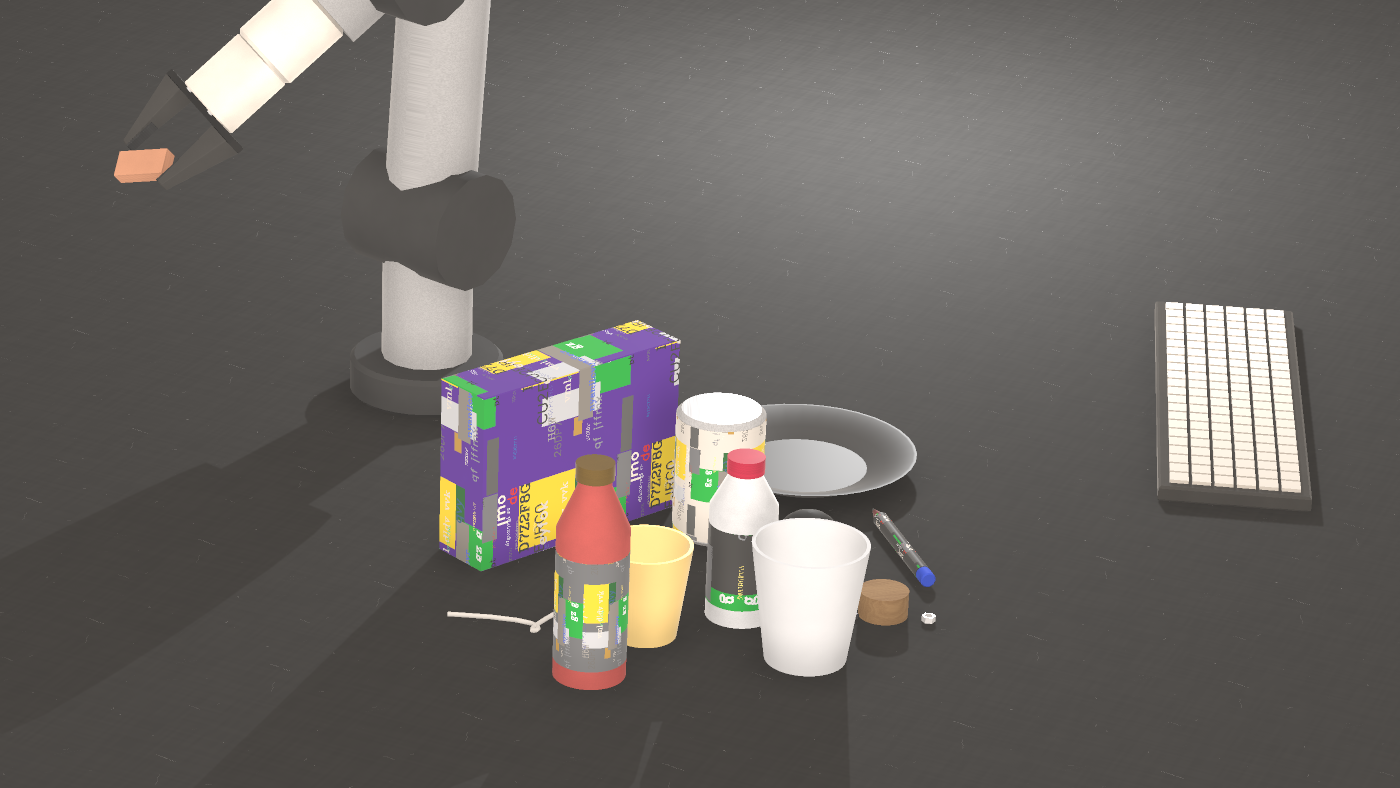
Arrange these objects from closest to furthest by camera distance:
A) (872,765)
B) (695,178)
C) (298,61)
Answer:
(872,765) < (298,61) < (695,178)

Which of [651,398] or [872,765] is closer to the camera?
[872,765]

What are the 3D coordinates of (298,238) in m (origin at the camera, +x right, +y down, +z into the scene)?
(-0.393, -0.152, 3.829)

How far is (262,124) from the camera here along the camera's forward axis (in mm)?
4133

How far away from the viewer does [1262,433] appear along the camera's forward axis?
3.436 m

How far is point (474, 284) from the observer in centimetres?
341.9

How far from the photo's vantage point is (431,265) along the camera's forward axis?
3378 millimetres

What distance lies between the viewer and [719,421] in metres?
3.180

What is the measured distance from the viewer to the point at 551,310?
144.96 inches

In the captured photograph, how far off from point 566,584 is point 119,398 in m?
0.664

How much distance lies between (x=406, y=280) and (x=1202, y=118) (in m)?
1.190

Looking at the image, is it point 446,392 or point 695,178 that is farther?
point 695,178

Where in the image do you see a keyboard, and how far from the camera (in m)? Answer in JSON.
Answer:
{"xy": [1229, 408], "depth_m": 3.493}

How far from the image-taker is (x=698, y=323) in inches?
144.35

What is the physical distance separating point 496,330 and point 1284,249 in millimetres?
825

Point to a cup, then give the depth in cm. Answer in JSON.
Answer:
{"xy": [656, 584], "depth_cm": 301.4}

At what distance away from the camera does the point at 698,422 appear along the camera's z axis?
10.429ft

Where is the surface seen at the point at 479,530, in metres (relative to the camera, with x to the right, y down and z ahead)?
(-0.177, 0.110, 3.144)

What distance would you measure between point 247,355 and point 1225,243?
3.319 feet
